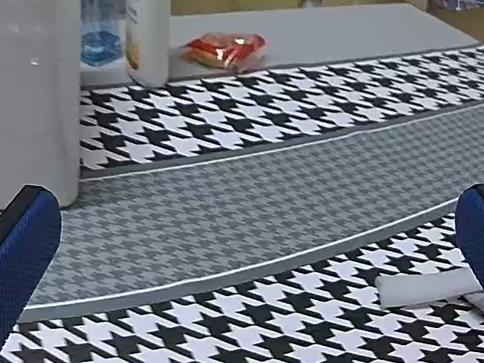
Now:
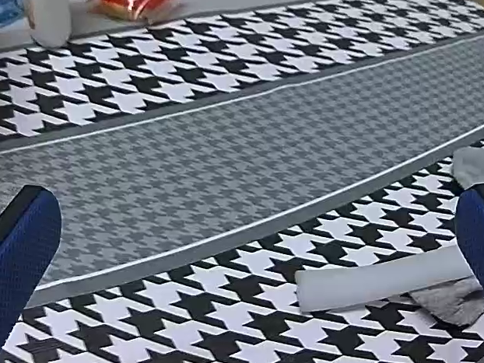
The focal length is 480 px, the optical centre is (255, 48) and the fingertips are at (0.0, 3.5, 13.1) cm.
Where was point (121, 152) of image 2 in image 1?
[225, 180]
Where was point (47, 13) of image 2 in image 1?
[152, 58]
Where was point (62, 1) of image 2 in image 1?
[164, 47]
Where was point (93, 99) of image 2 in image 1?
[196, 135]
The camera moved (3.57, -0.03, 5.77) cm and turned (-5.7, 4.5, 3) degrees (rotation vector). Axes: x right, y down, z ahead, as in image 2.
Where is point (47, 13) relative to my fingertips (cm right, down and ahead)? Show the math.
Same point in image 1: (152, 58)
Lens distortion: too large to triangulate
Depth ≈ 33.8 cm
Right of the camera ≈ -15.7 cm
Down from the camera ≈ -2.7 cm
From the fingertips = (right, down, depth) − fingertips = (-15.7, -2.7, 33.8) − (0.0, 3.5, 13.1) = (-15.7, -6.2, 20.7) cm
If I closed now, would that point be between the fingertips? no
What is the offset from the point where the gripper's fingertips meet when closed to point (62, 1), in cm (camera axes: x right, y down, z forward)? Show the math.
Same point in image 1: (164, 47)
Lens distortion: too large to triangulate
Depth ≈ 34.3 cm
Right of the camera ≈ -14.6 cm
Down from the camera ≈ -3.6 cm
From the fingertips = (right, down, depth) − fingertips = (-14.6, -3.6, 34.3) − (0.0, 3.5, 13.1) = (-14.6, -7.1, 21.2) cm
If I closed now, would that point be between the fingertips? no
